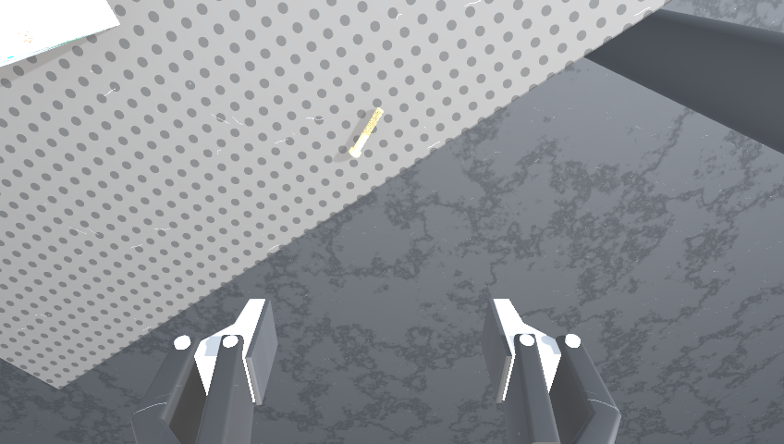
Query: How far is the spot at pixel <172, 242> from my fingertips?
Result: 29.8 cm
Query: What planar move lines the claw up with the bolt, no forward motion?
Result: left by 1.2 cm; up by 0.3 cm
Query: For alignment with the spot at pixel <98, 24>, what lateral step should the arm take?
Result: left by 17.6 cm
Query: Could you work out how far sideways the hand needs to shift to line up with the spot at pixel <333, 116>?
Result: left by 3.7 cm
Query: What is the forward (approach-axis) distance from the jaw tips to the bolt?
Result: 20.3 cm
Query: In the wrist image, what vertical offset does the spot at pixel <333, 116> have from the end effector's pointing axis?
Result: up by 1.5 cm
